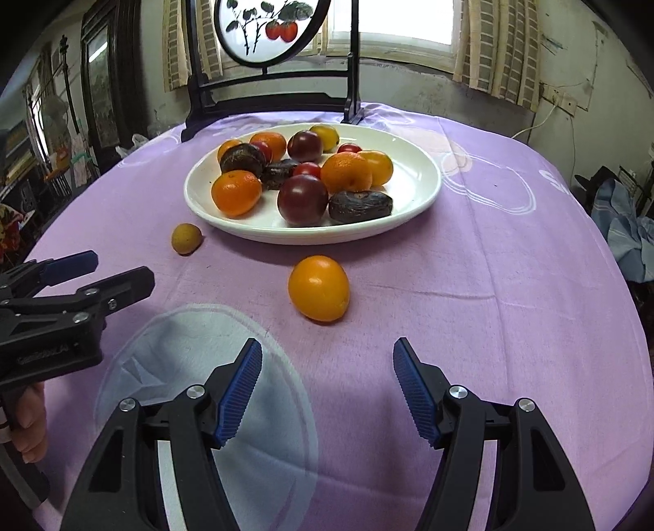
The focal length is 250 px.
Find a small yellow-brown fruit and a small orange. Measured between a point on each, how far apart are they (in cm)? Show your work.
Small yellow-brown fruit: at (187, 238), depth: about 17.9 cm
Small orange: at (319, 288), depth: about 13.6 cm
Offset across the image: about 11.5 cm
Depth offset = 17.9 - 13.6 = 4.3 cm
Total distance = sqrt(offset across the image^2 + depth offset^2) = sqrt(11.5^2 + 4.3^2) = 12.3 cm
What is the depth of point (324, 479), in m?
0.092
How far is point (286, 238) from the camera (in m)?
0.153
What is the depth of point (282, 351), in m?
0.138
